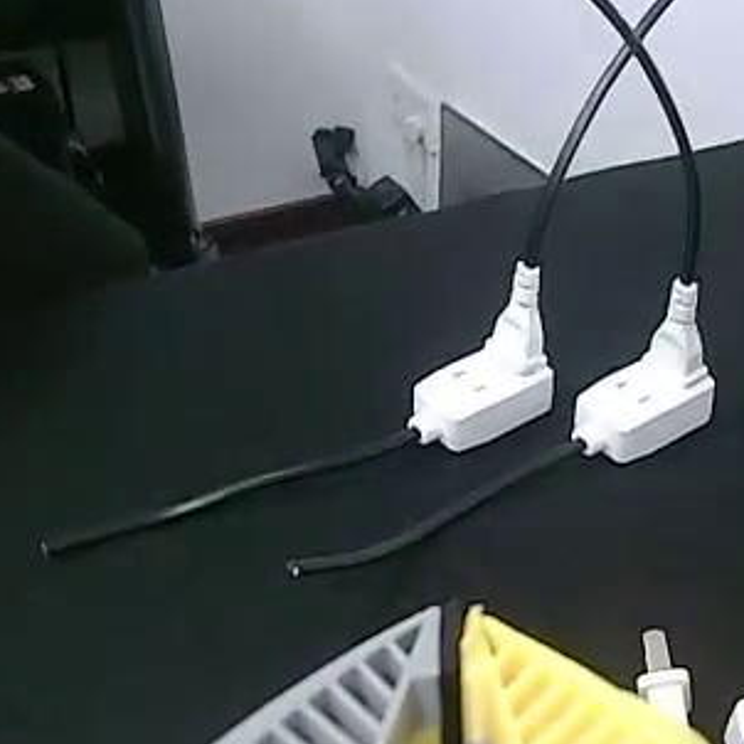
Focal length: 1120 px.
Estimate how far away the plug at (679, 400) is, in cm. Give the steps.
Actual size ≈ 3.4 cm
Endpoints: (635, 363), (705, 421)
Size in the image = √((705 − 635)² + (421 − 363)²) = 91 px
Depth = focal length × actual size / size in the image = 1120 × 3.4 / 91 = 41.8 cm
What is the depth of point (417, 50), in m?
1.25
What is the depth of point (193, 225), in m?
1.37
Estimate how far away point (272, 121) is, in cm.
141.1
